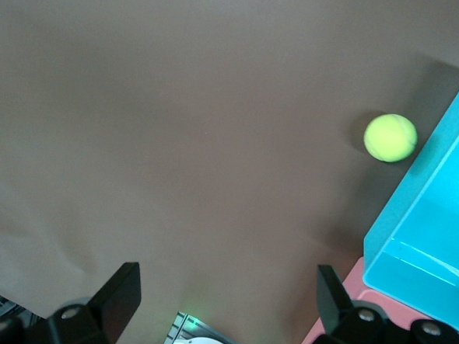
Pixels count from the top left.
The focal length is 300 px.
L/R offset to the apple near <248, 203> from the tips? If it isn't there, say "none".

none

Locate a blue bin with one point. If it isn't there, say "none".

<436, 231>

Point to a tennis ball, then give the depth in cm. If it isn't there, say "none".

<390, 137>, 41.1 centimeters

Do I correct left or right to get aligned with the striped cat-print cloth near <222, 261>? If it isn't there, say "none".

none

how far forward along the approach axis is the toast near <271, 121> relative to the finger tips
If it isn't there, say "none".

none

